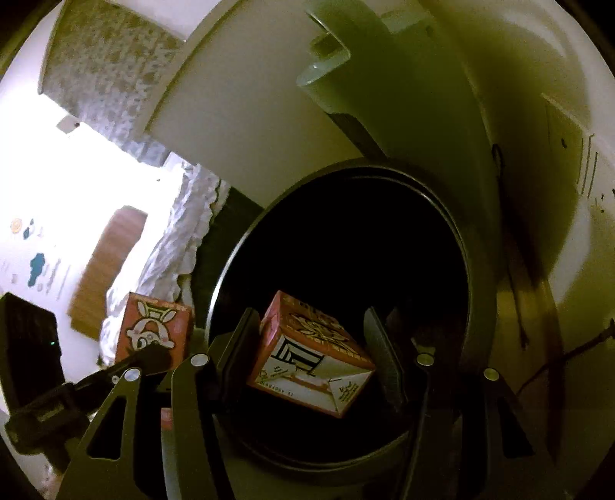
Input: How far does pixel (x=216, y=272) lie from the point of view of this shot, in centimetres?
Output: about 72.3 cm
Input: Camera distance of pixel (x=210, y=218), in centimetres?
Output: about 78.3 cm
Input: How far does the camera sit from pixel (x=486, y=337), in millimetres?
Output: about 82 mm
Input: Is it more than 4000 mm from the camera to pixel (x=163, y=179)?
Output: no
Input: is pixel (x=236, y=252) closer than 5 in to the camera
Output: no
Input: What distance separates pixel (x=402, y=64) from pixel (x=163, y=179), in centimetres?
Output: about 244.6 cm
